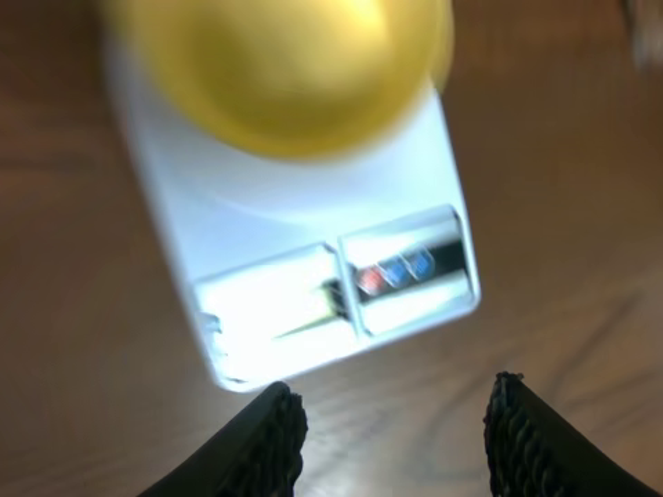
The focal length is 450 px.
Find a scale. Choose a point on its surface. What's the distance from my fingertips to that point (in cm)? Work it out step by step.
Where the fingertips would meet: pixel (390, 407), depth ~ 9.5 cm
Scale: pixel (319, 253), depth ~ 22.9 cm
Forward = object depth - fingertip depth = 22.9 - 9.5 = 13.4 cm
Right of the fingertips ~ -3.7 cm
Down from the fingertips ~ -3.2 cm
Distance = sqrt(forward**2 + right**2 + down**2) = sqrt(13.4**2 + (-3.7)**2 + (-3.2)**2) = 14.3 cm
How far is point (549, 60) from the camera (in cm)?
28.9
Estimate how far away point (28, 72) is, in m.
0.204
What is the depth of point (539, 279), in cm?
29.5
